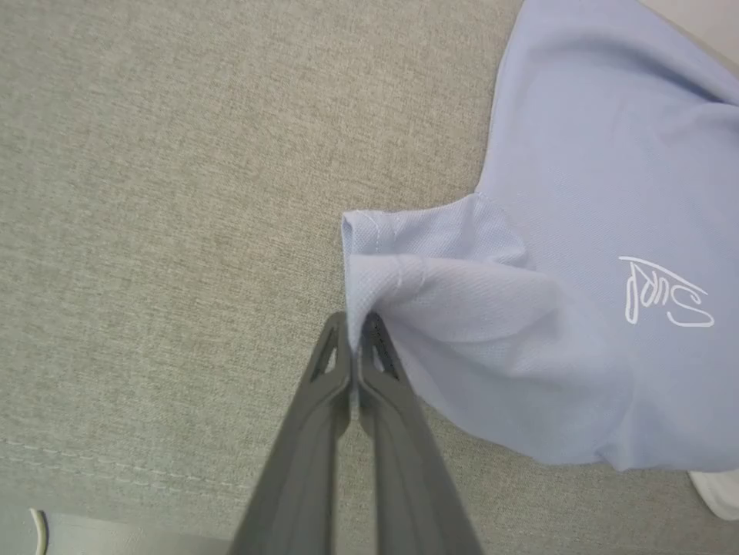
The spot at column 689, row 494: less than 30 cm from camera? Yes.
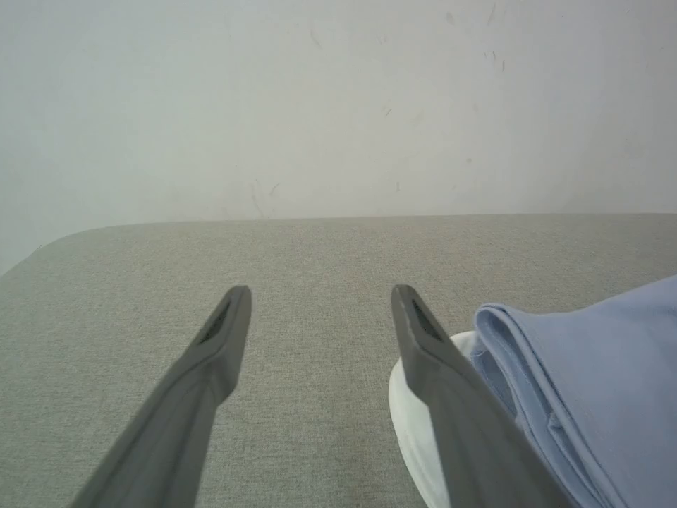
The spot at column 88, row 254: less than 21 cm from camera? No.
